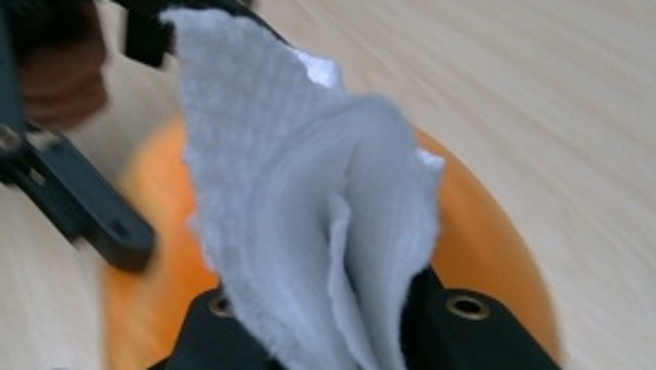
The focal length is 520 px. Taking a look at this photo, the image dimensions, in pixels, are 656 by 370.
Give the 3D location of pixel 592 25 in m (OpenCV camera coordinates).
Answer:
(0.161, -0.098, 0.338)

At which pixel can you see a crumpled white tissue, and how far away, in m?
(299,220), 0.074 m

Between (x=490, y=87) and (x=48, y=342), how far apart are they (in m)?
0.262

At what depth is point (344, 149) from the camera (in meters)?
0.078

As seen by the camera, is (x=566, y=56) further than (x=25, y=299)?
Yes

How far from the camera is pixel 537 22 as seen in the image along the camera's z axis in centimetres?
34.4

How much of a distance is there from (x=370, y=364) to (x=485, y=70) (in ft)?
0.908

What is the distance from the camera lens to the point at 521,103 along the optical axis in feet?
0.972

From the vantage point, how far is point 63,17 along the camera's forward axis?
179 mm

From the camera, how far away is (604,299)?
8.66 inches

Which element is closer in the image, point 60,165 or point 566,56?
point 60,165

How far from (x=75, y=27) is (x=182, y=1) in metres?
0.053

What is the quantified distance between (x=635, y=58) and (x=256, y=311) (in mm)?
320

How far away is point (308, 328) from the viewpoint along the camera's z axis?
68 mm

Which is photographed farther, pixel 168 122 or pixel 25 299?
pixel 168 122

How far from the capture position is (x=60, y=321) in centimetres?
21.7

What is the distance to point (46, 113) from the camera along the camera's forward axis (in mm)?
194

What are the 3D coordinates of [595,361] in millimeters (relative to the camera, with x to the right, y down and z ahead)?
(98, 65, 204)
